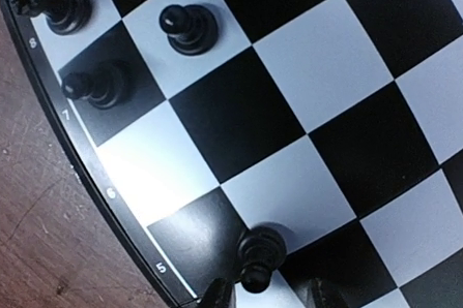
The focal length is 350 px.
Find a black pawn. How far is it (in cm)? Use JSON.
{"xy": [190, 26], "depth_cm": 8.7}
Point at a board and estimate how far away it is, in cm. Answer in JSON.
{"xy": [385, 109], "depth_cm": 10.3}
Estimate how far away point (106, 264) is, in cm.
13.1
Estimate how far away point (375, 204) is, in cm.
10.5
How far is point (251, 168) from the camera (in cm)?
10.7
